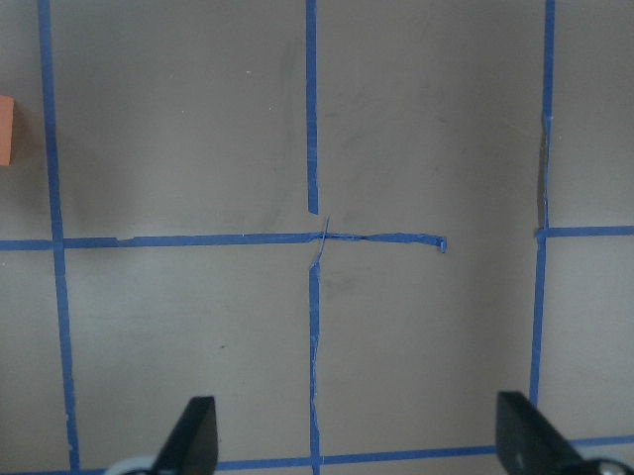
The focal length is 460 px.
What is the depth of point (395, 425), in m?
0.49
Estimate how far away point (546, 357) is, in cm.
49.2
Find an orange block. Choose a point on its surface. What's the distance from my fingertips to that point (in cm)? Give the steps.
Where the fingertips would meet: at (353, 404), depth ≈ 16.0 cm
Orange block: at (5, 101), depth ≈ 41.0 cm
Forward = object depth - fingertip depth = 41.0 - 16.0 = 25.0 cm
Right of the fingertips ≈ -29.3 cm
Down from the fingertips ≈ -18.1 cm
Total distance = √(forward² + right² + down²) = √(25.0² + (-29.3)² + (-18.1)²) = 42.6 cm
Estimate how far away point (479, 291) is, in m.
0.48
